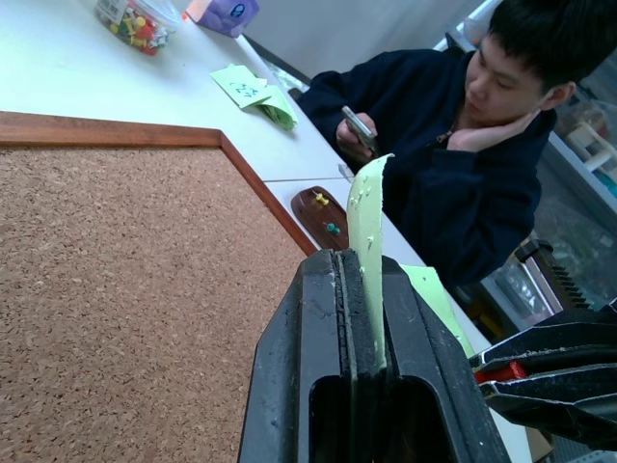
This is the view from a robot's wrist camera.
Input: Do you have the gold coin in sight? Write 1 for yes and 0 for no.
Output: 0
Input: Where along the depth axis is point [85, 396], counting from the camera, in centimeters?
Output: 11.6
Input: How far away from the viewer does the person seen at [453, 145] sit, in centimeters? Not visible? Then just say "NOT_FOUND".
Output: 72.1
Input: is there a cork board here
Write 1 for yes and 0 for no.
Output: 1
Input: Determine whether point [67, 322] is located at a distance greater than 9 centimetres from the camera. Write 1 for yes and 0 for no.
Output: 1
